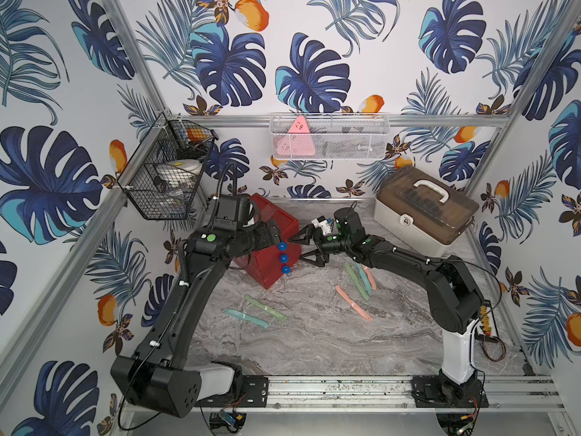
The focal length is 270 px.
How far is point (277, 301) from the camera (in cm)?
93.8
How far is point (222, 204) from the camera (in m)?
0.553
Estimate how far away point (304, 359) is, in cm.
82.3
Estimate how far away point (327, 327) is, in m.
0.882
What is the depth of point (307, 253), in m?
0.871
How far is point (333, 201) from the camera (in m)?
1.275
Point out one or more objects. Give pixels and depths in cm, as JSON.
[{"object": "black wire basket", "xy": [162, 180], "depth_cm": 84.1}, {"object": "pink triangle item", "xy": [298, 144], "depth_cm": 89.4}]
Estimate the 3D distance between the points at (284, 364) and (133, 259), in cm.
55.0
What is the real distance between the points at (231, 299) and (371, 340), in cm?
49.1
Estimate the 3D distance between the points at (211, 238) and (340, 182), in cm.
80.8
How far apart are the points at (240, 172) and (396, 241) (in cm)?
72.0
